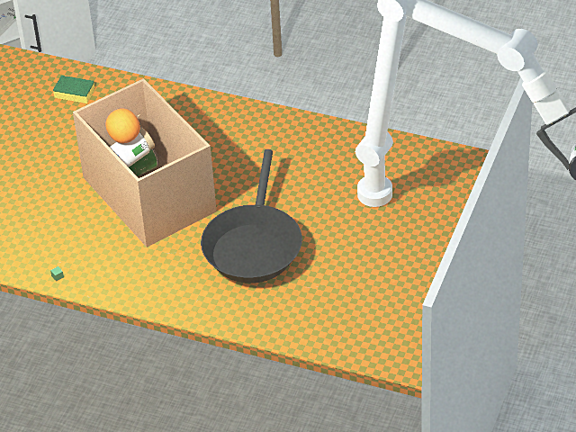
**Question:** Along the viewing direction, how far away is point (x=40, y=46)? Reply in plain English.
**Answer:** 19.7 feet.

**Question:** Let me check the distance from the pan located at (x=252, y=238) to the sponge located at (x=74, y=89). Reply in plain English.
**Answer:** Approximately 2.3 feet.

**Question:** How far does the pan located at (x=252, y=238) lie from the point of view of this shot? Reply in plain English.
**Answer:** 15.6 feet from the camera.

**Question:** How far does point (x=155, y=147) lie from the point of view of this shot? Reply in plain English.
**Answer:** Looks like 16.3 feet.

